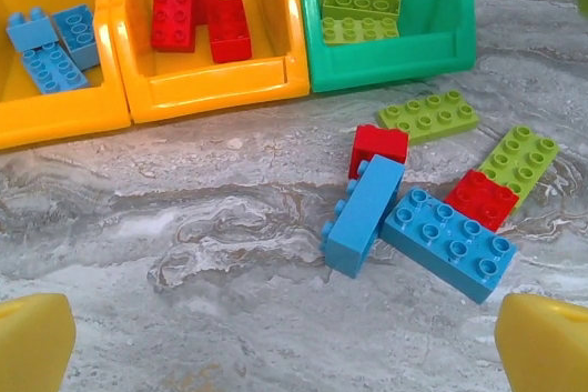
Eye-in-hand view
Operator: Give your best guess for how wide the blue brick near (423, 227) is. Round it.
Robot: 4 cm
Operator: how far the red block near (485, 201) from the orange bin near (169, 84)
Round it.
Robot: 21 cm
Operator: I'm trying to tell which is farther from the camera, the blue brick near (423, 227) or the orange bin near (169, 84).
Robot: the orange bin
